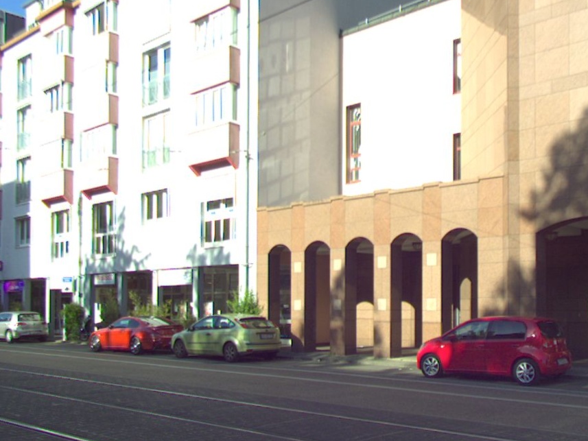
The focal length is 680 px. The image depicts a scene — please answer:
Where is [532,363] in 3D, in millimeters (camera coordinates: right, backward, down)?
(5090, -14027, 2949)

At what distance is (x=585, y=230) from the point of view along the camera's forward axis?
1876 cm

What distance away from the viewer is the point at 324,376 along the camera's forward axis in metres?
13.9

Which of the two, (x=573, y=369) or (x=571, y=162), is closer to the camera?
(x=573, y=369)

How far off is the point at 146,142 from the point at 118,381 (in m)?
20.0

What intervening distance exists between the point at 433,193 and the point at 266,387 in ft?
32.4

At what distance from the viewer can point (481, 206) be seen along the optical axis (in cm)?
1779

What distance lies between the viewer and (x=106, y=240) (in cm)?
3458

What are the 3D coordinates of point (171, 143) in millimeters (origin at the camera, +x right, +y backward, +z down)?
(-4882, -28580, -2945)

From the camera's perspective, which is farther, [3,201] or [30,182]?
[3,201]

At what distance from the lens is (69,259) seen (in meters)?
34.2

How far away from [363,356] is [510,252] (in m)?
5.34

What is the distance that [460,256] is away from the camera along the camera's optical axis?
22910mm

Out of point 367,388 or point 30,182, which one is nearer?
point 367,388

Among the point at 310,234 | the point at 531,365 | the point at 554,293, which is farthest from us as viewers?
the point at 310,234

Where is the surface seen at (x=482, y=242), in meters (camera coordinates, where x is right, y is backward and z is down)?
(4.97, -17.69, 0.56)

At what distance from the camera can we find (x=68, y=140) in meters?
35.2

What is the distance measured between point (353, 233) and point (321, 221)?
1379mm

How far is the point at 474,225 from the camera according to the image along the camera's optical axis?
17992 mm

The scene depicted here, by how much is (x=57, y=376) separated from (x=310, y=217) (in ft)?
37.2

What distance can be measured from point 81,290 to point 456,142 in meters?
19.1

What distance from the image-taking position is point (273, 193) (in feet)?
82.5

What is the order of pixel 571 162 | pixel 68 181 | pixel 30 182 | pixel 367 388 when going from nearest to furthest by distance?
pixel 367 388 < pixel 571 162 < pixel 68 181 < pixel 30 182
